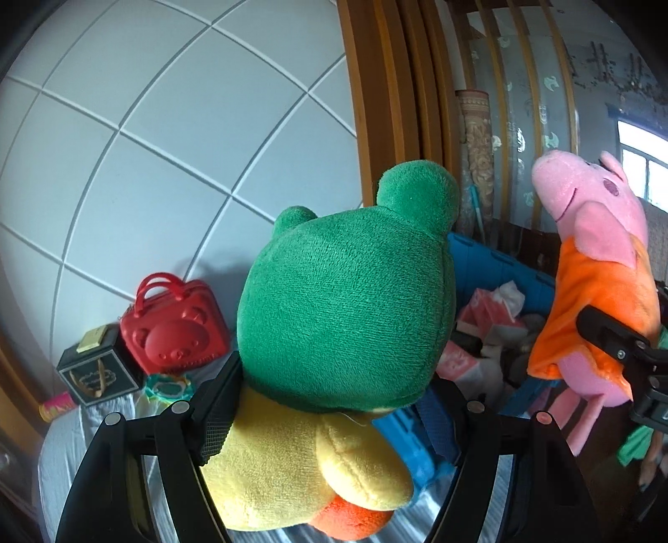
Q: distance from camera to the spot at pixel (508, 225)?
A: 120.9 cm.
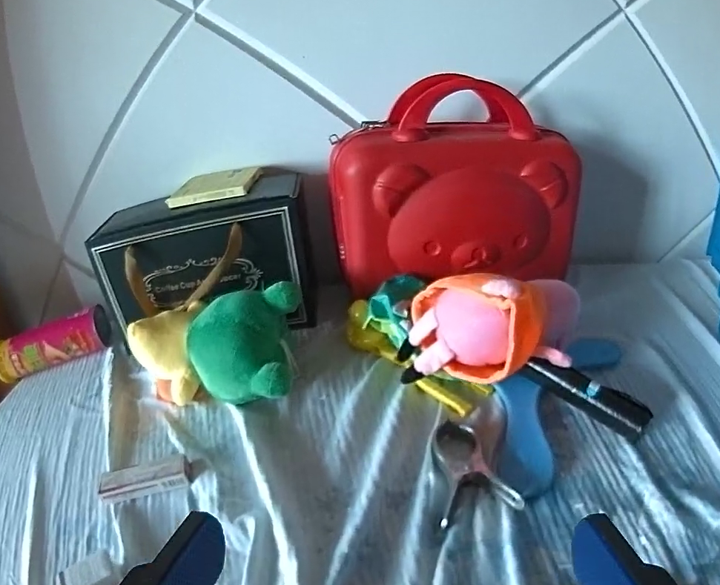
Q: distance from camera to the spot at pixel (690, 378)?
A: 43.2 cm.
